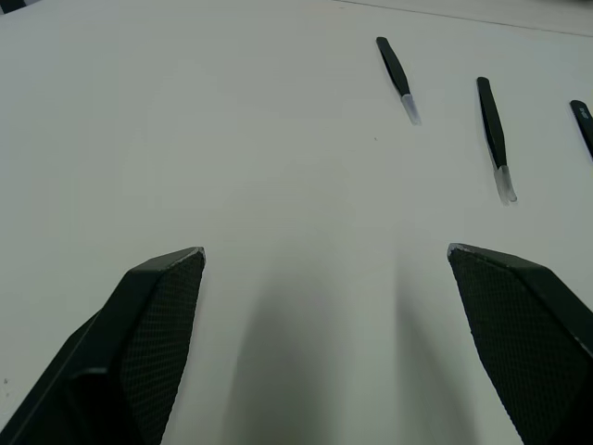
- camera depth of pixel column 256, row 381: 11 cm
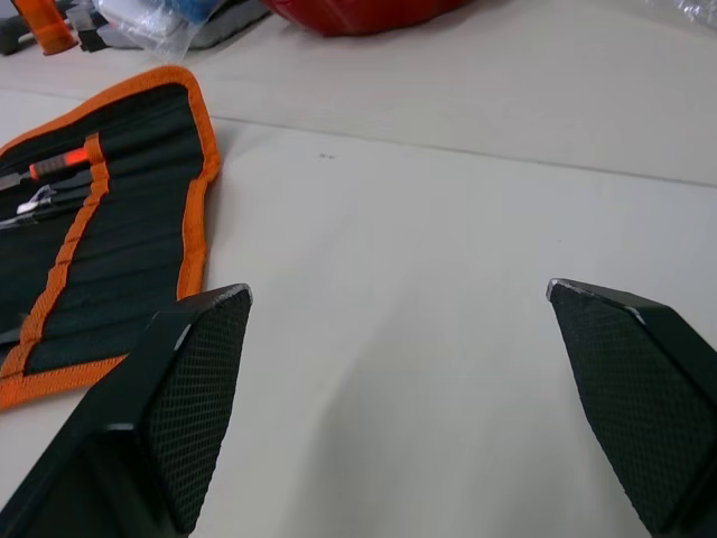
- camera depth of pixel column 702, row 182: 16 cm
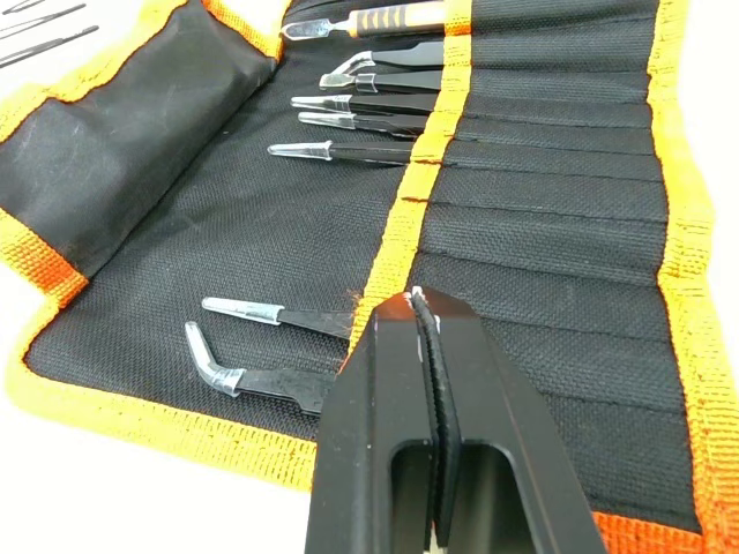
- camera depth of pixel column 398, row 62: 17 cm
